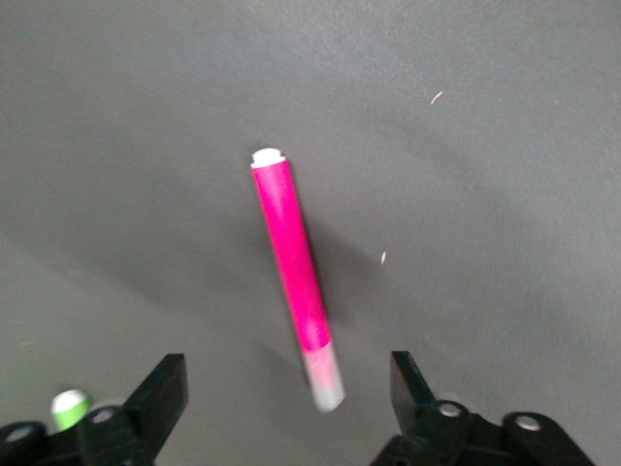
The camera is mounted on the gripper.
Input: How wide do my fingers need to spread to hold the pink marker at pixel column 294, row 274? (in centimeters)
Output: 1.6 centimeters
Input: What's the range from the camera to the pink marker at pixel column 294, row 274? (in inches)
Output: 6.8 inches
